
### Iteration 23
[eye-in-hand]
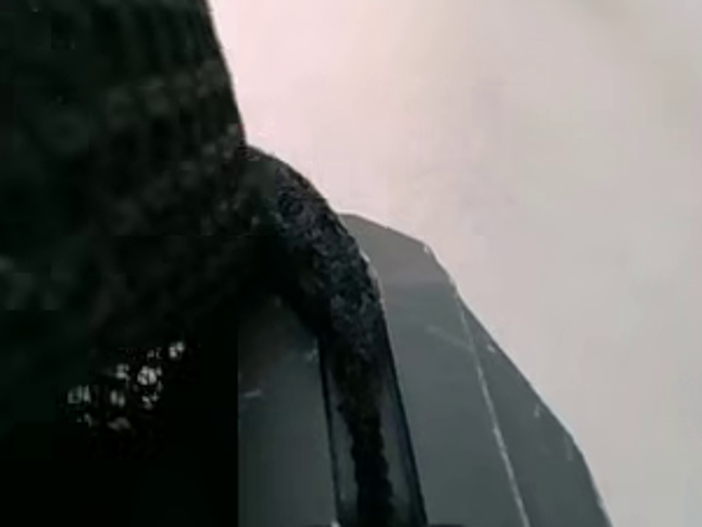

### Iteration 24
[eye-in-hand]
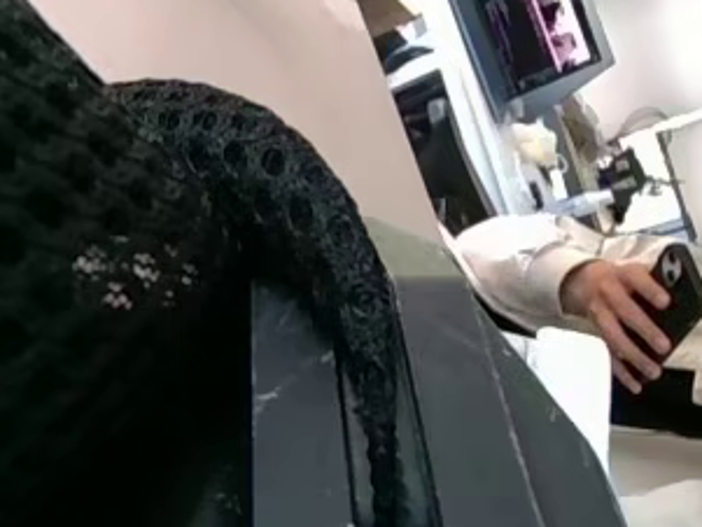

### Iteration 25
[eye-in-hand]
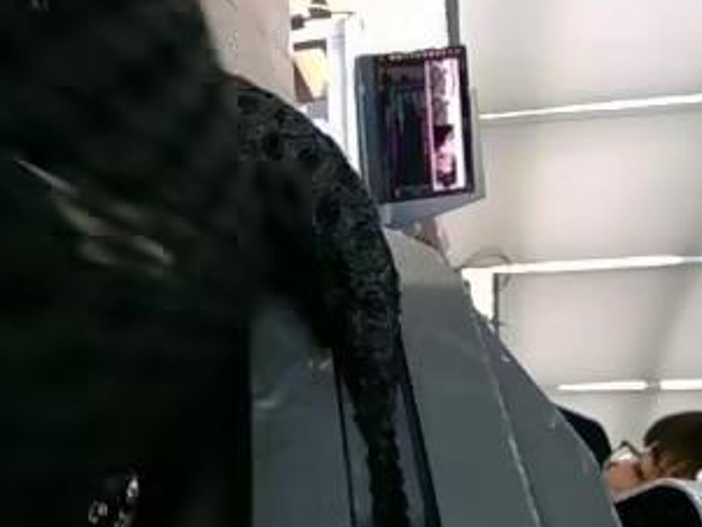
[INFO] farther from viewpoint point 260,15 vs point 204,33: Point 260,15.
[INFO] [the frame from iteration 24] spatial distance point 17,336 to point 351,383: 2cm.
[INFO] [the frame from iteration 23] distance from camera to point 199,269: 7cm.
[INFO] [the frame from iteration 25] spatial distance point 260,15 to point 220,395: 63cm.
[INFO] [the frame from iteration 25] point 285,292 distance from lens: 8cm.
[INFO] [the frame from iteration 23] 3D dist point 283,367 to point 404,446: 1cm.
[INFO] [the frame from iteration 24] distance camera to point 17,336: 6cm.
